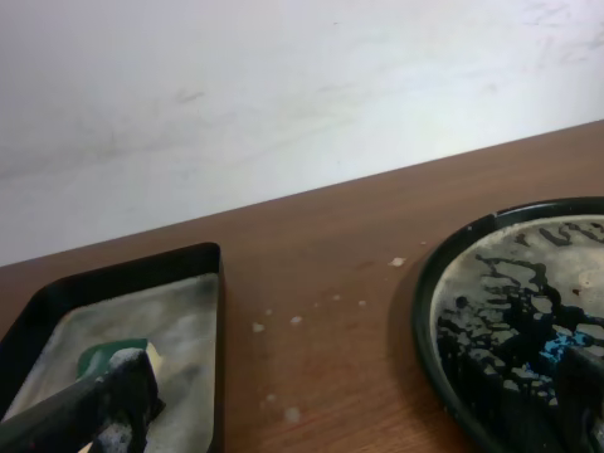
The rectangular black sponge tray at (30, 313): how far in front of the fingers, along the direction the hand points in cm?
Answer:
24.0
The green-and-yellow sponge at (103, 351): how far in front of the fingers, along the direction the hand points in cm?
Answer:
17.1
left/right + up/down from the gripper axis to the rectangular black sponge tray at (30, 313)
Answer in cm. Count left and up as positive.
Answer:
(31.4, -17.3)
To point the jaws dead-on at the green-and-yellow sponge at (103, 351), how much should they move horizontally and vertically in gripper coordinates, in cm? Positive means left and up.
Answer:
(19.9, -15.5)
